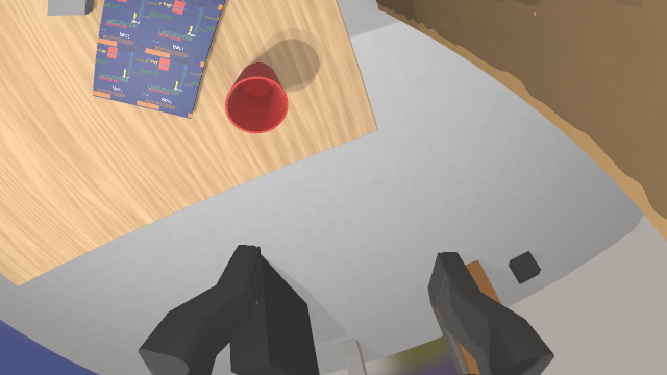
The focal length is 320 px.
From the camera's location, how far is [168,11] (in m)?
0.32

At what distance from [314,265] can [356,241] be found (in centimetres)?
35.4

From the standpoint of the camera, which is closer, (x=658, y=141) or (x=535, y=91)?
(x=658, y=141)

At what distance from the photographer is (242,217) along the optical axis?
171.8 centimetres

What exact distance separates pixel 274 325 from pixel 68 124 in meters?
1.59

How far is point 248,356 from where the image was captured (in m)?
1.48

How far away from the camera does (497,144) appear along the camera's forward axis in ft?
5.64

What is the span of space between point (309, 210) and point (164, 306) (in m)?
1.57

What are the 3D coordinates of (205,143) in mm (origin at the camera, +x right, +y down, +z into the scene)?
(-207, -72, 480)

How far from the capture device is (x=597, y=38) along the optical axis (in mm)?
253

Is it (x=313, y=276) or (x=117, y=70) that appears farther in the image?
(x=313, y=276)

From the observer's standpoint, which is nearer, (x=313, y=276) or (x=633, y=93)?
(x=633, y=93)

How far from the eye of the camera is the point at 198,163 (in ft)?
1.64

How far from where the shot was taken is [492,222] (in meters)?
2.25

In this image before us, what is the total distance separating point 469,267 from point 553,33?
8.506ft

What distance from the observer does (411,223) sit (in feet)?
6.68

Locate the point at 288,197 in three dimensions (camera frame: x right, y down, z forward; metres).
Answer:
(-0.244, 0.053, 1.686)
